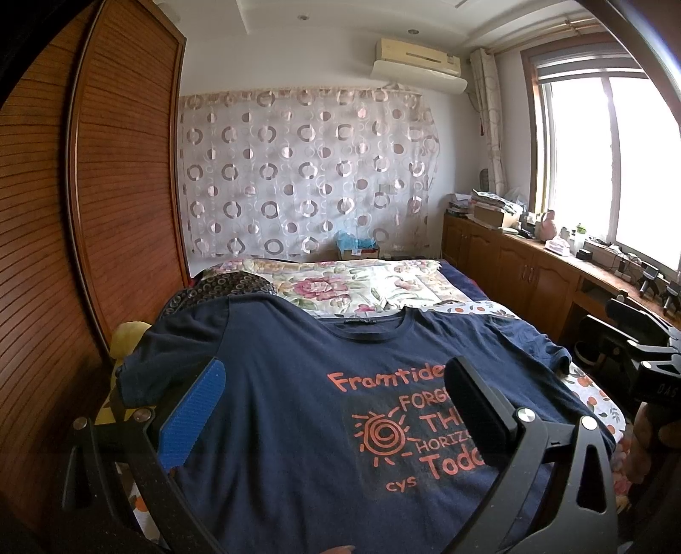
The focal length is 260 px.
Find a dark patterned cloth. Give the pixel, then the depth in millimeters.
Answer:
[221, 286], 432 millimeters

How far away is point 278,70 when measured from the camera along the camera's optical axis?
4.899 ft

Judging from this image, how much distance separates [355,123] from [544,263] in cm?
163.2

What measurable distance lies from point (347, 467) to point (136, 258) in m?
0.93

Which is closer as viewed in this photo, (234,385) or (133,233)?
(234,385)

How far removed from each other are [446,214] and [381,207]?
1.979 feet

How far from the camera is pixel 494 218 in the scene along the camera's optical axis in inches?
61.01

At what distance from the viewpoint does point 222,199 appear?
183.8 cm

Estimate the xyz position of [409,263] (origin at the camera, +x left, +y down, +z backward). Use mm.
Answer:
(-430, -148, -1475)

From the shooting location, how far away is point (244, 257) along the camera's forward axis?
2.02 m

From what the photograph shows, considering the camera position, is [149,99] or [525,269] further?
[525,269]

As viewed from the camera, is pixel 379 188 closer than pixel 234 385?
No

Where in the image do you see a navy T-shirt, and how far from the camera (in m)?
(297, 384), 0.299 m

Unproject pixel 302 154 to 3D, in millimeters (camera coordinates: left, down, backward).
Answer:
(238, -1007, -1792)

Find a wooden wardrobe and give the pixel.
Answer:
[106,213]

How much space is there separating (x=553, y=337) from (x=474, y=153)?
1.72m

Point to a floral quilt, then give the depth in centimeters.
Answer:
(361, 290), 113.0 centimeters

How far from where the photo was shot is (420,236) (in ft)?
7.08

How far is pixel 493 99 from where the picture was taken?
4.774 ft

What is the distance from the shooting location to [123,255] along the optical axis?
2.159 feet

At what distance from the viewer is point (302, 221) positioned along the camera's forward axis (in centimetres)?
199.3
